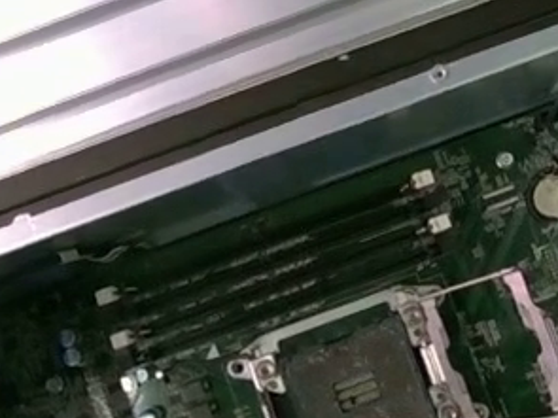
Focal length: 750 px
**In this picture, how far from the camera is pixel (466,231), in centimetres?**
approx. 33.4 cm

**the depth at pixel (413,265), in centimetres?**
approx. 33.2 cm

**Going by depth from the camera, is pixel (487,339) the nearer one relative to pixel (16,218)? Return a boolean.**
false

**What's the depth of pixel (190,174) in this frame, in centimetres?**
approx. 19.7 cm

**camera to pixel (48,53) distance pls
Report lengths in centimetres.**
approx. 38.7 cm

